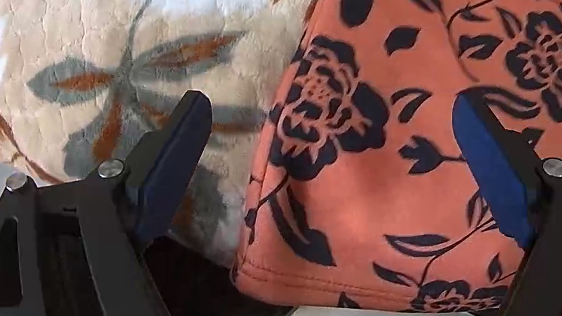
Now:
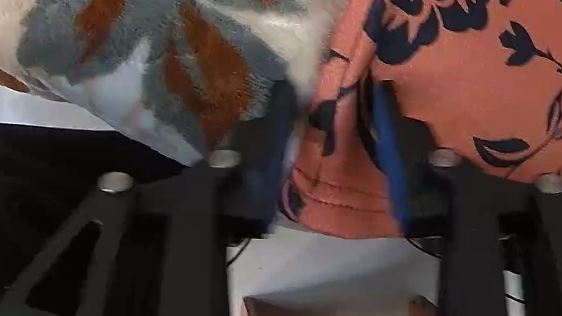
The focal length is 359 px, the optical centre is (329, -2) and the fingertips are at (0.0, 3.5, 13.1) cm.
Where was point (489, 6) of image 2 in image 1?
[387, 127]
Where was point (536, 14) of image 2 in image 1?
[443, 124]
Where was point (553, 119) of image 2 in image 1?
[475, 214]
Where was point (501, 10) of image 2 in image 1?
[400, 128]
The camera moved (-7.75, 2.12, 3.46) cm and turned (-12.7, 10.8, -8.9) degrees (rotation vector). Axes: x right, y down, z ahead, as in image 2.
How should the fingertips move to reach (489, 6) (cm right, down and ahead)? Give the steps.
In image 1: (387, 127)
Lens distortion: noticeable, but triangulation still works here
Corrected for the turn = (387, 127) rotated by (12.7, -10.8, 8.9) degrees = (304, 44)
Parallax in x = 304 - 489 = -185 px
Pixels from centre = 304 - 329 = -25 px
Depth = (focal length * move right - pixels from centre * move ahead) / parallax = (359 * (-7.75) - (-25) * 3.46) / (-185) = (-2782.25 - (-86.5)) / (-185) = -2695.75 / (-185) = 14.6 cm
Right of the camera: about 6.9 cm
Down from the camera: about 0.3 cm
Offset = (right, down, depth) - fingertips = (6.9, 0.3, 14.6) - (0.0, 3.5, 13.1) = (6.9, -3.2, 1.5) cm
Would the fingertips close on that exact spot? no
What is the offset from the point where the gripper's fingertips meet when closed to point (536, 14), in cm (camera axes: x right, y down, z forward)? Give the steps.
In image 1: (443, 124)
Lens distortion: too large to triangulate
Depth by eye: about 14.3 cm
Right of the camera: about 9.3 cm
Down from the camera: about 0.7 cm
Offset = (right, down, depth) - fingertips = (9.3, 0.7, 14.3) - (0.0, 3.5, 13.1) = (9.3, -2.8, 1.2) cm
Would the fingertips close on that exact spot? no
